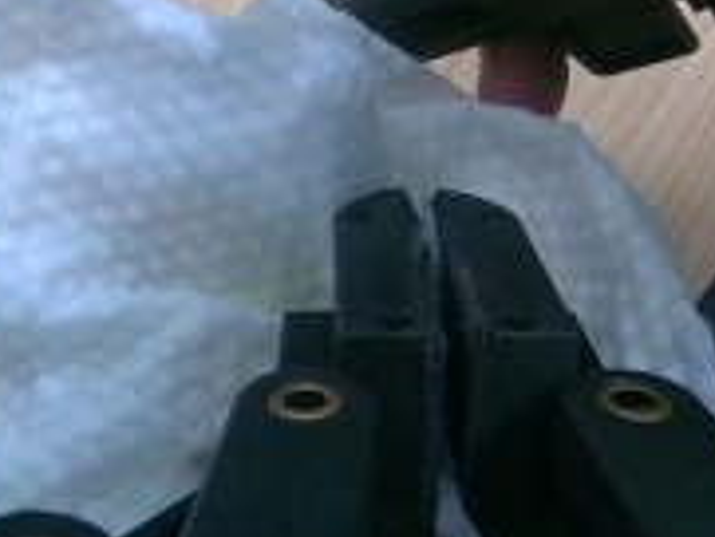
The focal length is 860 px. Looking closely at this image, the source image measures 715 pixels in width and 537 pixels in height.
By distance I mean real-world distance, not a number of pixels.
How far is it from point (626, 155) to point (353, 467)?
196mm

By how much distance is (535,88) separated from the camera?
0.445 ft

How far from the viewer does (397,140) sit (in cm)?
10.2

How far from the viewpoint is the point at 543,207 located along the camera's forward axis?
4.02 inches

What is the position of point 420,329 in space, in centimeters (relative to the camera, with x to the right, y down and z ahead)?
(0.5, 0.5, 7.6)

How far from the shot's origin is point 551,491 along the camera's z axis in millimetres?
76

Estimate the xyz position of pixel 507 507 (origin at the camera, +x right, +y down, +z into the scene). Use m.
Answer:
(0.013, 0.022, 0.079)

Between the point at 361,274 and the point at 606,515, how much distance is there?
0.033 meters

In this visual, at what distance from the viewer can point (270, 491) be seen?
6.1cm

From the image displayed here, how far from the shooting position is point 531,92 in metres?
0.136

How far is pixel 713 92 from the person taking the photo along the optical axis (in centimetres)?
25.5

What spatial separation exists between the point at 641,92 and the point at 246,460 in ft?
0.722

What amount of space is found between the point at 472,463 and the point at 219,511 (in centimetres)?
2.7

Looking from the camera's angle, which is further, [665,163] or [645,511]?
[665,163]

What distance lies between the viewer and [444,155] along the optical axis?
0.102m

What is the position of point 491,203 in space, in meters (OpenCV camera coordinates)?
(0.015, -0.008, 0.098)

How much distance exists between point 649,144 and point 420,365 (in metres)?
0.188

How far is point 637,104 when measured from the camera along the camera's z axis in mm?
250
